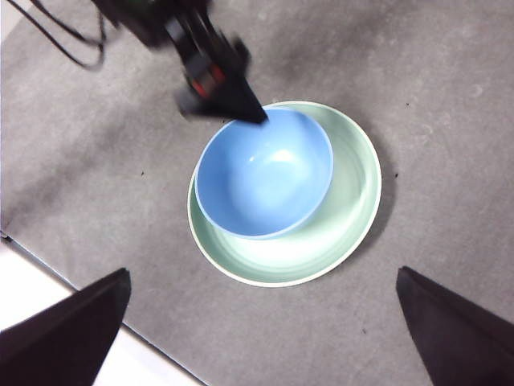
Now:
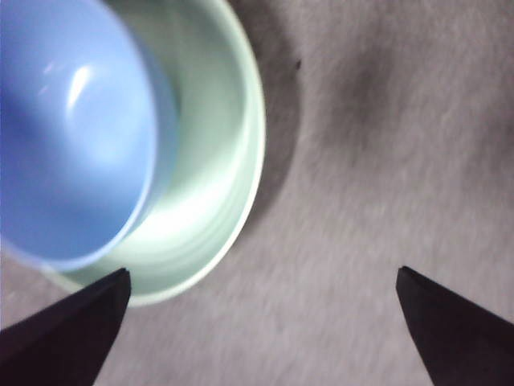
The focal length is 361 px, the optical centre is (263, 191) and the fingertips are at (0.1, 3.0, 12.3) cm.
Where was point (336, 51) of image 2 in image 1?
[419, 172]
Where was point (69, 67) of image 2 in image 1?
[274, 149]
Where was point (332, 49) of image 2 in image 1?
[417, 171]
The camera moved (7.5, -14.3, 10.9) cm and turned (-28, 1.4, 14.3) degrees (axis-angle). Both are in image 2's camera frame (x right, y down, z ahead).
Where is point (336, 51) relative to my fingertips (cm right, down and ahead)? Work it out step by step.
In image 1: (419, 172)
Lens distortion: small
With the camera's turn undone = (419, 172) rotated by (28, -1.4, -14.3) degrees = (402, -71)
Parallax in y = -71 - 51 = -122 px
Pixels from centre = -71 - 191 = -262 px
Depth = (focal length · move down - pixels from centre · move ahead) / parallax = (361 · (-14.3) - (-262) · 10.9) / (-122) = (-5162.3 - (-2855.8)) / (-122) = -2306.5 / (-122) = 18.9 cm
Right of the camera = (x - centre x) · depth / focal length = (336 - 263) · 18.9 / 361 = 3.8 cm
Down from the camera = (y - centre y) · depth / focal length = (51 - 191) · 18.9 / 361 = -7.3 cm
Offset = (right, down, depth) - fingertips = (3.8, -7.3, 18.9) - (0.1, 3.0, 12.3) = (3.7, -10.3, 6.6) cm
Is that point where the fingertips would close? no
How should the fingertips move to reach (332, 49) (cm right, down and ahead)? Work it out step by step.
In image 1: (417, 171)
Lens distortion: small
With the camera's turn undone = (417, 171) rotated by (28, -1.4, -14.3) degrees = (399, -72)
Parallax in y = -72 - 49 = -121 px
Pixels from centre = -72 - 191 = -263 px
Depth = (focal length · move down - pixels from centre · move ahead) / parallax = (361 · (-14.3) - (-263) · 10.9) / (-121) = (-5162.3 - (-2866.7)) / (-121) = -2295.6 / (-121) = 19.0 cm
Right of the camera = (x - centre x) · depth / focal length = (332 - 263) · 19.0 / 361 = 3.6 cm
Down from the camera = (y - centre y) · depth / focal length = (49 - 191) · 19.0 / 361 = -7.5 cm
Offset = (right, down, depth) - fingertips = (3.6, -7.5, 19.0) - (0.1, 3.0, 12.3) = (3.5, -10.5, 6.7) cm
Is that point where the fingertips would close? no
